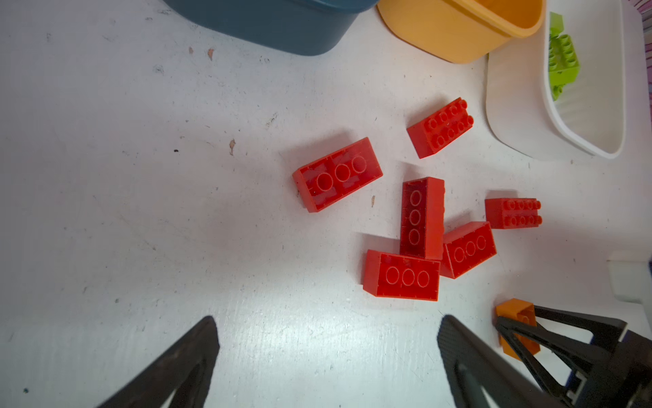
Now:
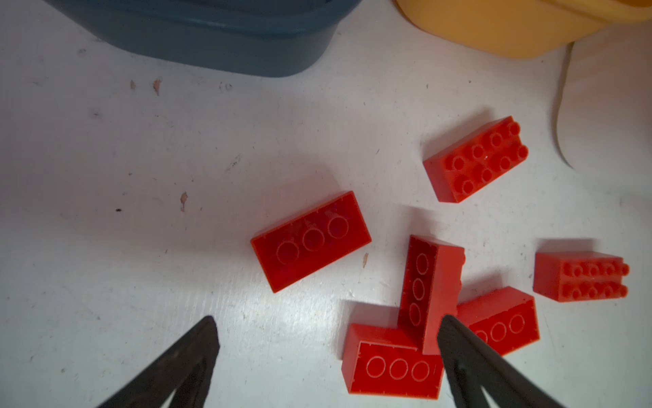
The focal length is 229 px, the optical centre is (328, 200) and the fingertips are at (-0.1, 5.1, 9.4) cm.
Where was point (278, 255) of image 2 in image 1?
[318, 183]
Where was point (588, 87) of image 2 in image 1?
[502, 84]
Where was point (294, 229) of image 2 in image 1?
[328, 163]
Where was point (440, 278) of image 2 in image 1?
[431, 203]
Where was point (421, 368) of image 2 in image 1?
[423, 276]
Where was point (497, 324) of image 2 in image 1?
[469, 242]
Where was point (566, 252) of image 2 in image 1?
[503, 197]
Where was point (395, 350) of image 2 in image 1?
[405, 261]
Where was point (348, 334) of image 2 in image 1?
[366, 259]
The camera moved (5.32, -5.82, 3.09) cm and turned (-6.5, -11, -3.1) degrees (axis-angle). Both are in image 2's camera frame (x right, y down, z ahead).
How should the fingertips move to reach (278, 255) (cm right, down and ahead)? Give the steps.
Same point in image 1: (318, 183)
Lens distortion: small
Corrected for the turn = (318, 183) rotated by (6.5, 11, 3.1) degrees = (364, 157)
Shift in y = 157 - 255 = -98 px
Pixels from centre = 157 - 200 = -43 px
Depth = (focal length * move down - pixels from centre * move ahead) / shift = (229 * (-5.82) - (-43) * 3.09) / (-98) = (-1332.78 - (-132.87)) / (-98) = -1199.91 / (-98) = 12.2 cm
Right of the camera = (x - centre x) * depth / focal length = (278 - 328) * 12.2 / 229 = -2.7 cm
Down from the camera = (y - centre y) * depth / focal length = (255 - 200) * 12.2 / 229 = 2.9 cm
Offset = (right, down, depth) - fingertips = (-2.7, 2.9, 12.2) - (-0.1, 5.1, 9.4) = (-2.6, -2.2, 2.8) cm
If I closed now, would that point be between the fingertips? no
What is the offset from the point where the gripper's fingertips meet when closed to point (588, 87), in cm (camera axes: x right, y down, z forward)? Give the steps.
Same point in image 1: (502, 84)
Lens distortion: small, but non-square pixels can throw off triangulation
Depth by eye: about 15.5 cm
Right of the camera: about 17.7 cm
Down from the camera: about -7.1 cm
Offset = (right, down, depth) - fingertips = (17.7, -7.1, 15.5) - (-0.1, 5.1, 9.4) = (17.8, -12.2, 6.1) cm
If I closed now, would that point be between the fingertips? no
